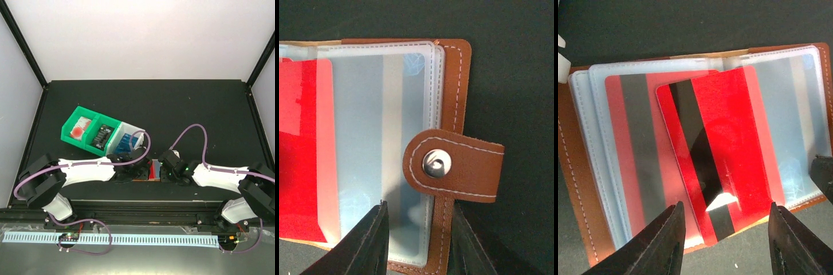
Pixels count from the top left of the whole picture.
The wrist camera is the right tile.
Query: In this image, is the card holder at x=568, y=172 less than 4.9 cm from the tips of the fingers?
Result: No
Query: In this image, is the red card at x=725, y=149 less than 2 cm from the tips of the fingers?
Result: No
